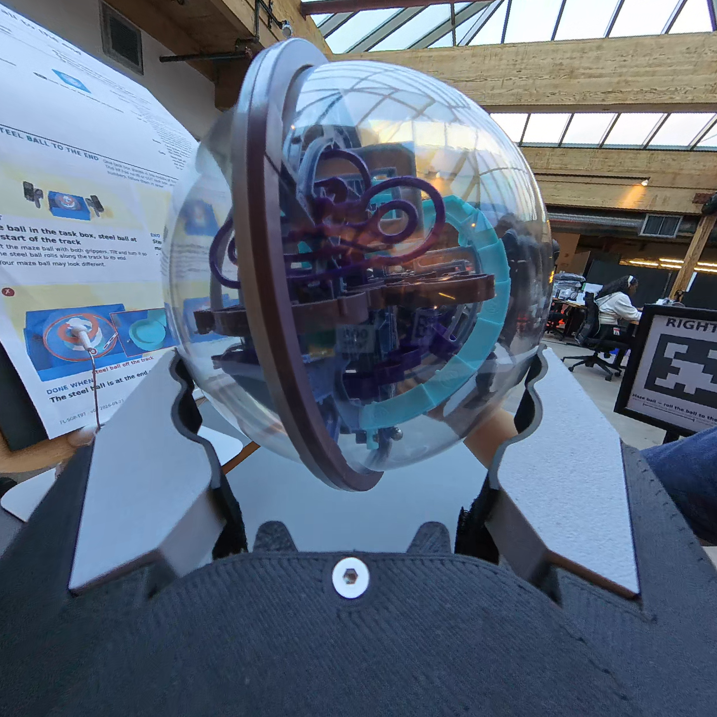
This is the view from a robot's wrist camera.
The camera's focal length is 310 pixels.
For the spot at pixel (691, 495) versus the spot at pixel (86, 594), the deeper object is the spot at pixel (691, 495).
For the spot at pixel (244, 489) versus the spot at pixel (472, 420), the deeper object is the spot at pixel (244, 489).
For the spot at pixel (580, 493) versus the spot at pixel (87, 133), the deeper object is the spot at pixel (87, 133).
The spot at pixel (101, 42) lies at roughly 124.4 in from the camera.
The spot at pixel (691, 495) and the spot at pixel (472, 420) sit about 14.8 in from each other.
